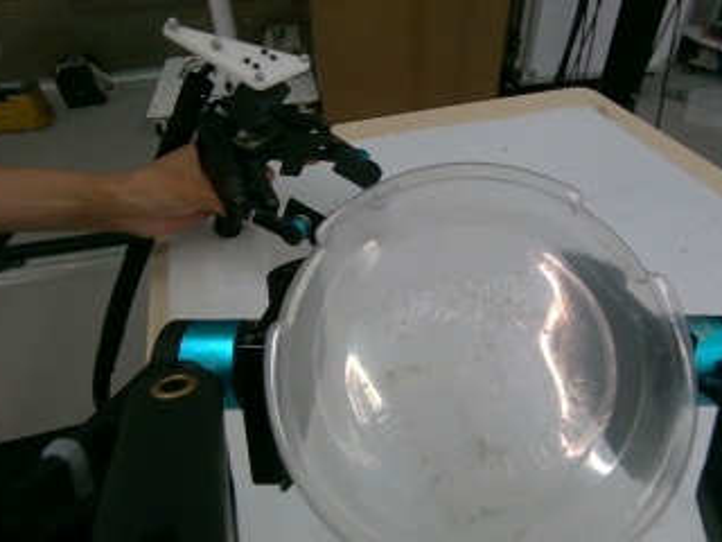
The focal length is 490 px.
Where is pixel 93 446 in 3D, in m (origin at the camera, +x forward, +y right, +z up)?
(0.074, -0.039, -0.026)

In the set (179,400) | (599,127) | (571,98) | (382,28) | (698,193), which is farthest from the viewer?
(382,28)

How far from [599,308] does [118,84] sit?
103.31 inches

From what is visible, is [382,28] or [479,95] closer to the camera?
[382,28]

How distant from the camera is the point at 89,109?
2116mm

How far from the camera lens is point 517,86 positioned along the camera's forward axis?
199.2 centimetres

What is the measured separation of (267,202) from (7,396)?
1085 millimetres

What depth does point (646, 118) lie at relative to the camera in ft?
6.54

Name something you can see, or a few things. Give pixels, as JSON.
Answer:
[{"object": "clear plastic cup", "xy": [481, 362]}]

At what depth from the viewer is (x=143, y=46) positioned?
7.279ft

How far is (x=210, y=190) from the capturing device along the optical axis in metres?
0.37

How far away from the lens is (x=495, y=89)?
1959 mm

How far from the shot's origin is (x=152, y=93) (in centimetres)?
218.6

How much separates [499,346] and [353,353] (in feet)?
0.09

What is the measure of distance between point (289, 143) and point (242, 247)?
10.5 cm

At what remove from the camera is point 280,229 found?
1.082 ft

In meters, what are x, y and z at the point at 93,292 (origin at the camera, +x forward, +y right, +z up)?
(1.321, -0.697, -0.056)

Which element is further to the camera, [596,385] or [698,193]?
[698,193]
